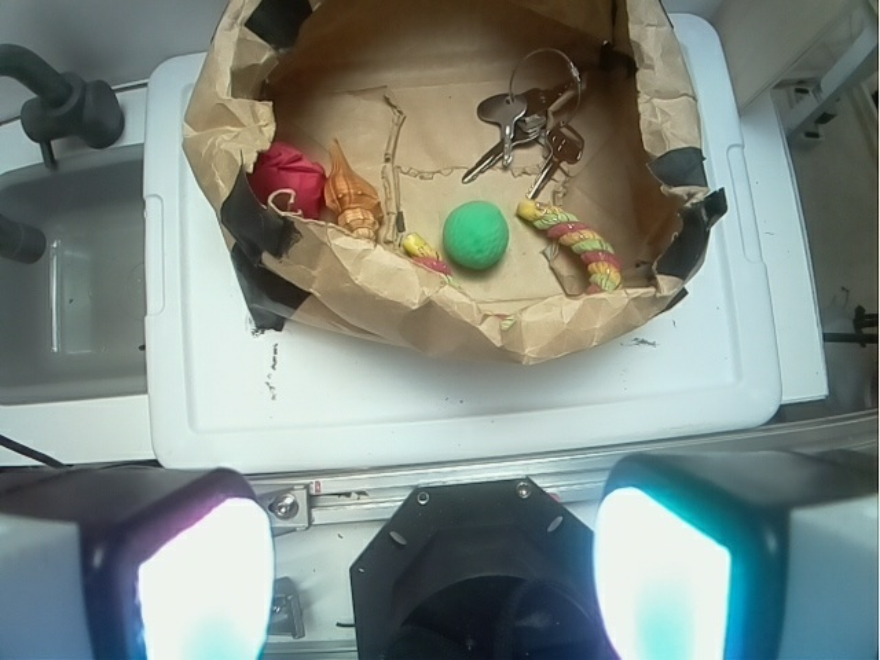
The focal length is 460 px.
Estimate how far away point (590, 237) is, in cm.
27.7
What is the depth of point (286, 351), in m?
0.300
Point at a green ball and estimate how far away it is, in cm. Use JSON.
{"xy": [475, 230], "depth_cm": 28.1}
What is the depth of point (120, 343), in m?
0.307
